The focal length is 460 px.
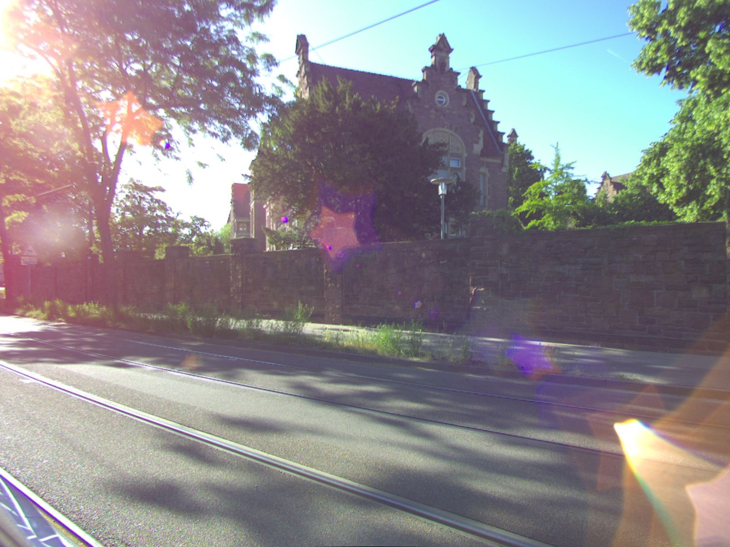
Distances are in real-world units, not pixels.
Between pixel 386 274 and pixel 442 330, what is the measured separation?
2.23m

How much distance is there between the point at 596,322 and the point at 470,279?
2856 mm

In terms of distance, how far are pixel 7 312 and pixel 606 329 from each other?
86.1 feet

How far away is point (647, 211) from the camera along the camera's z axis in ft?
216

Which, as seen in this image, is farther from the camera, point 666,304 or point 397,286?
point 397,286

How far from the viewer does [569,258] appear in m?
9.26

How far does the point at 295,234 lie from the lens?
91.9 feet

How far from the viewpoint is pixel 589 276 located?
357 inches

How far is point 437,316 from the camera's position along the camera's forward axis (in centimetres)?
1126

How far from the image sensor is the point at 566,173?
148ft

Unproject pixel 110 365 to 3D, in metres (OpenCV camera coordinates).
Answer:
(-4.85, 1.70, 8.77)

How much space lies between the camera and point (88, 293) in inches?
1003

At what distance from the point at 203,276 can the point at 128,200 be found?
32.1 metres

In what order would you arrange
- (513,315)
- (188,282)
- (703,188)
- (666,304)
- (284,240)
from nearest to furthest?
(666,304)
(513,315)
(703,188)
(188,282)
(284,240)

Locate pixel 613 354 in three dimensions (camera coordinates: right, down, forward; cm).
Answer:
(442, 140, 802)

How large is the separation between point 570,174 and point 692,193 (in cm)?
3250

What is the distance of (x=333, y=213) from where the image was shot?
20.7 meters

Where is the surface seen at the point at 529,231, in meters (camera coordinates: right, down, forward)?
(3.73, -0.93, 10.25)

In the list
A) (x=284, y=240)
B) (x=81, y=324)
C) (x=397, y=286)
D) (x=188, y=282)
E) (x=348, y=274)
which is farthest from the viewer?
(x=284, y=240)

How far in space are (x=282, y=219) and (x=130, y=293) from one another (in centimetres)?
798

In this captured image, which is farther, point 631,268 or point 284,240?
point 284,240

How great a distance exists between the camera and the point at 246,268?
16.3 meters

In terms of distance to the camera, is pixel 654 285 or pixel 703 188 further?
pixel 703 188
